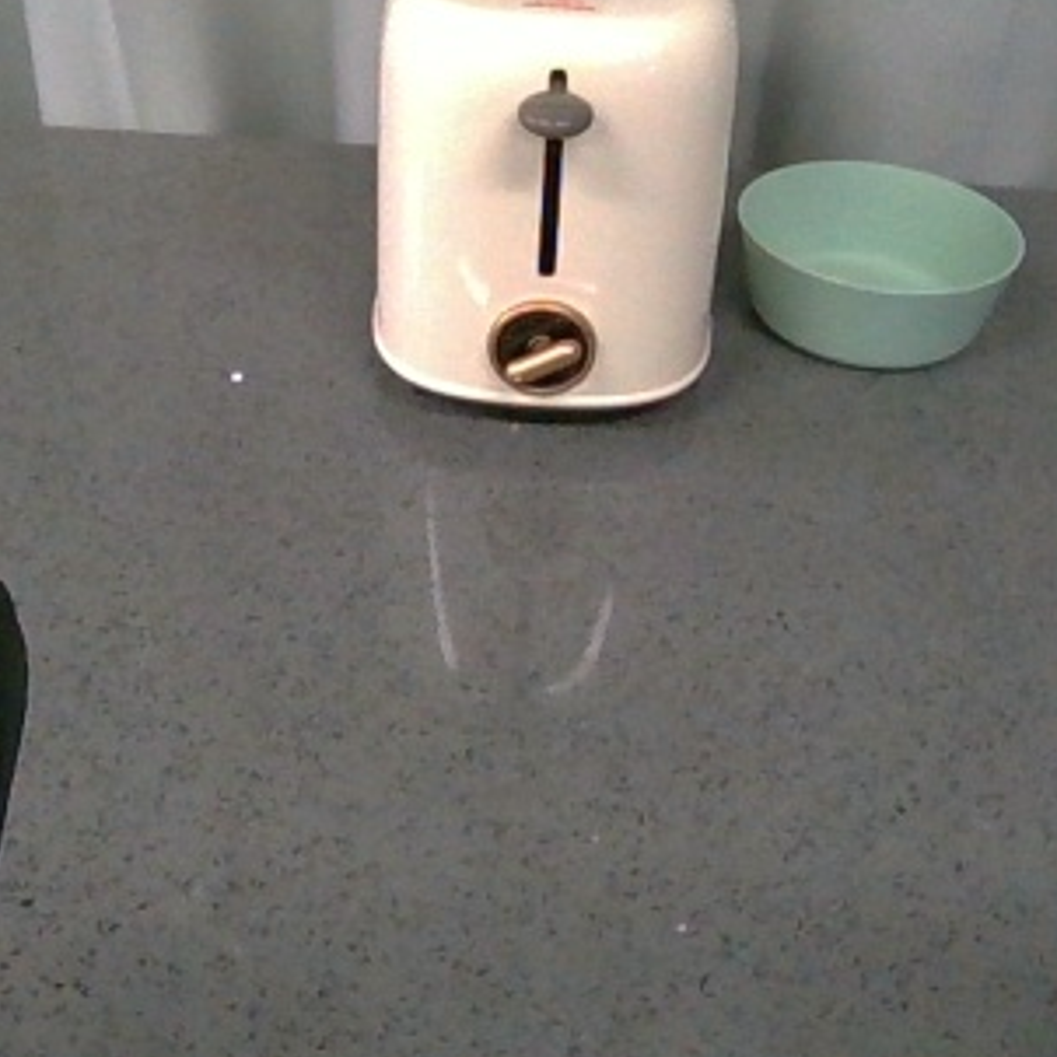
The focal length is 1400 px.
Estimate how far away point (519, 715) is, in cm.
41.9
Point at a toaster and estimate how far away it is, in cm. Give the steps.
Position in the image: (558, 106)
Edge pixels: (381, 133), (727, 143)
Apparent span = sqrt((727 - 381)**2 + (143 - 133)**2) = 346 px
Real span ~ 12.1 cm
Distance = focal length * real span / apparent span = 1400 * 12.1 / 346 = 49.0 cm
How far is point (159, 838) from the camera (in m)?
0.378
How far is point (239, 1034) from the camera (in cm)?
33.0
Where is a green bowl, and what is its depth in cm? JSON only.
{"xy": [883, 236], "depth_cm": 64.9}
